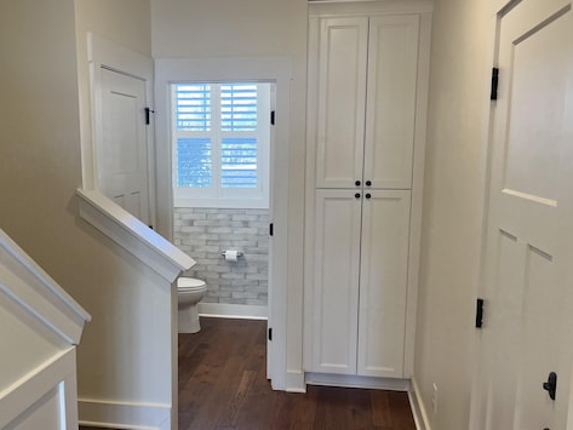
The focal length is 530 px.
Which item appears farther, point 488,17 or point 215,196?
point 215,196

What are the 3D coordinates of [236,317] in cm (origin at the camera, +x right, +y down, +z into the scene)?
(-46, 96, 484)

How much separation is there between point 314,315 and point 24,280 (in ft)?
7.98

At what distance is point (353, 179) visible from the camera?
10.7 feet

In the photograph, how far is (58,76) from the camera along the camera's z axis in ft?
7.83

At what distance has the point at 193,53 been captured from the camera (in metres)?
3.21

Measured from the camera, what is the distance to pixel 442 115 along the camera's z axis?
106 inches

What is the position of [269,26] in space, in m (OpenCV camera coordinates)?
(-0.10, -1.11, 3.17)

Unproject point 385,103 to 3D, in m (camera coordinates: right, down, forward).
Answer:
(0.58, -0.66, 3.21)

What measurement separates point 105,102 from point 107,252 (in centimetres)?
77

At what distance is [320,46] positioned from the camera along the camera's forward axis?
3.19 meters

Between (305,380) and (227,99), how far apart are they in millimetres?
2577

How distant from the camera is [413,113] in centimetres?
320

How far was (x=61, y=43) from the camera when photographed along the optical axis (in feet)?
7.76

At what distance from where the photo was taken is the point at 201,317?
4.84 m

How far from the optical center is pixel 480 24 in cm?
196

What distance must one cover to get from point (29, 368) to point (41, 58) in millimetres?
1700

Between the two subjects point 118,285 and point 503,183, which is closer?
point 503,183

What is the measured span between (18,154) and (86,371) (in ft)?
3.63

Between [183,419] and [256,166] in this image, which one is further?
[256,166]

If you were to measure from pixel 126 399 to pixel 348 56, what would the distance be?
2272 mm

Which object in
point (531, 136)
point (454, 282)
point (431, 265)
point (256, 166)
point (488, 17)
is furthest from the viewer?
point (256, 166)

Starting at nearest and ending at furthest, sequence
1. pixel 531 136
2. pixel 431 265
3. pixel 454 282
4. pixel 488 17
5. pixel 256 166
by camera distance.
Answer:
pixel 531 136
pixel 488 17
pixel 454 282
pixel 431 265
pixel 256 166
